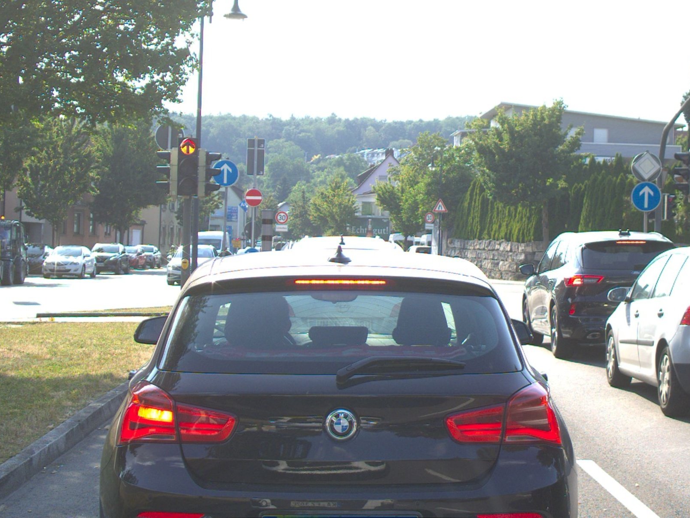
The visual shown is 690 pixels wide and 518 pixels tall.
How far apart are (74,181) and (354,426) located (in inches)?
2933

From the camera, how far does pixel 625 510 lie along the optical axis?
8322 millimetres

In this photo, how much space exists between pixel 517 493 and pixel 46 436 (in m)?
6.02

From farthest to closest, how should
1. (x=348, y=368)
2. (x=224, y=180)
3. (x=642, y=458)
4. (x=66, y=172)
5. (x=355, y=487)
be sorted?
1. (x=66, y=172)
2. (x=224, y=180)
3. (x=642, y=458)
4. (x=348, y=368)
5. (x=355, y=487)

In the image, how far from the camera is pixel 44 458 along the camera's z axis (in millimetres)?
9397

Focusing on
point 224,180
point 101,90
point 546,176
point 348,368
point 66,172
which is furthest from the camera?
point 66,172

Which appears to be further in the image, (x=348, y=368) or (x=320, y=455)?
(x=348, y=368)

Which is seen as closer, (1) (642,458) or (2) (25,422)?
(1) (642,458)

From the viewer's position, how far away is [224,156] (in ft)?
94.8

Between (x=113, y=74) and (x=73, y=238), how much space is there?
62708 mm

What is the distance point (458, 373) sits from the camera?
5229 mm

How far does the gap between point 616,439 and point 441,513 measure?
22.0 ft

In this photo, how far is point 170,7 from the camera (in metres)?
16.6

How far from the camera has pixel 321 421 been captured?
488 centimetres

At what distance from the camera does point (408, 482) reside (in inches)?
192

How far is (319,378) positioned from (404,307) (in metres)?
0.41

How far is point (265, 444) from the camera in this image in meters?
4.90

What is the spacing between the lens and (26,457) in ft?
30.4

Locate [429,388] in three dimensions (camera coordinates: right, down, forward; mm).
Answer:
(284, 435, 4986)

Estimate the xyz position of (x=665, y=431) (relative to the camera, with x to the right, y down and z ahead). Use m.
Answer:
(2.56, 1.37, 11.82)

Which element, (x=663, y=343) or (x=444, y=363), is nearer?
(x=444, y=363)

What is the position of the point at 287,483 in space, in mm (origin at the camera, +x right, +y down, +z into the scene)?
(-190, 734, 4877)

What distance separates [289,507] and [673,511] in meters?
4.06
